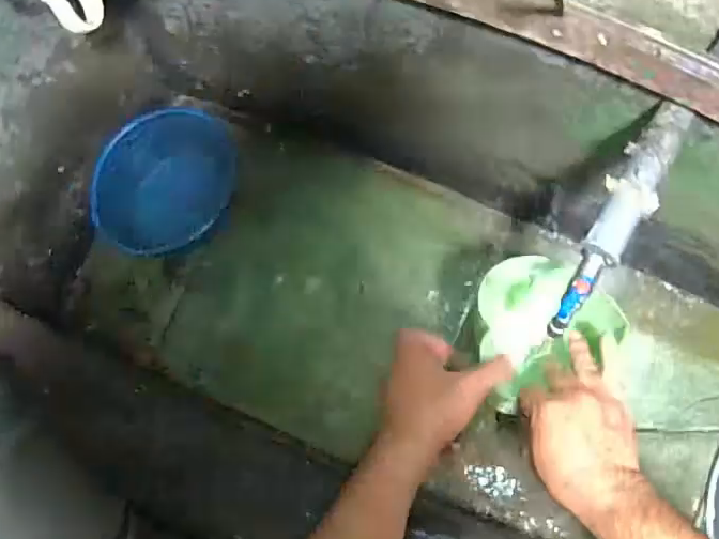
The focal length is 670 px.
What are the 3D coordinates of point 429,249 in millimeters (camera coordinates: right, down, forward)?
(94, -28, 902)

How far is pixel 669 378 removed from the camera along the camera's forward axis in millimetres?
818

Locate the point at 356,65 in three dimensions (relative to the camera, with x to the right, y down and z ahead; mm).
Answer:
(-9, -229, 717)

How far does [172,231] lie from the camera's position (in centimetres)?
91.0

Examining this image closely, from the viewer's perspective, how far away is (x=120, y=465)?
2.012 ft

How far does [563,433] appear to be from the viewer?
18.91 inches

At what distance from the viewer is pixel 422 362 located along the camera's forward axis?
56.0 cm

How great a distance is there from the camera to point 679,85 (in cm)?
44.9

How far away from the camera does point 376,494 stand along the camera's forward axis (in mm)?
437

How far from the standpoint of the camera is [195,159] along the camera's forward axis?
3.001 ft

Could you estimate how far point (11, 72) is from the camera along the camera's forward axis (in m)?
0.653

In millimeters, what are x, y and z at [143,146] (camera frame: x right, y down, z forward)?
(-304, -178, 889)
